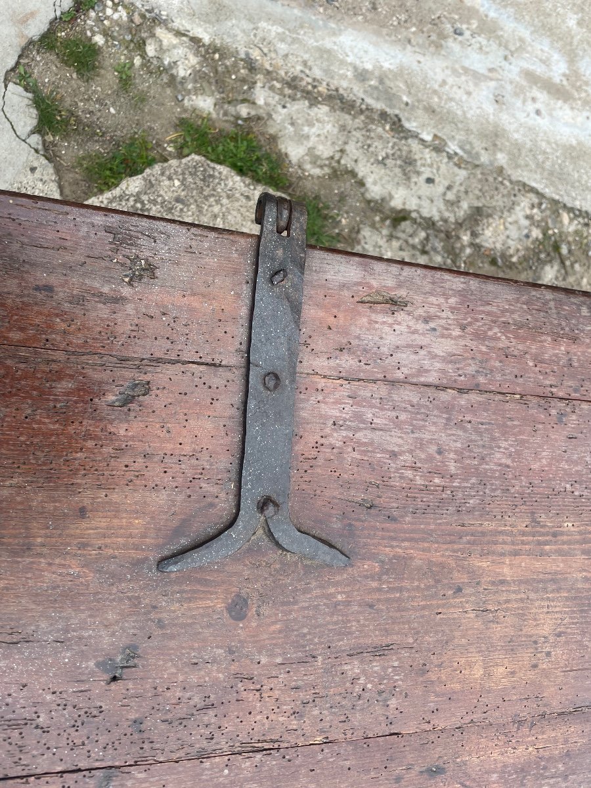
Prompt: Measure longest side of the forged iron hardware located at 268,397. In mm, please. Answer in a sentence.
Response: The length of the forged iron hardware located at 268,397 is about 225 millimeters.

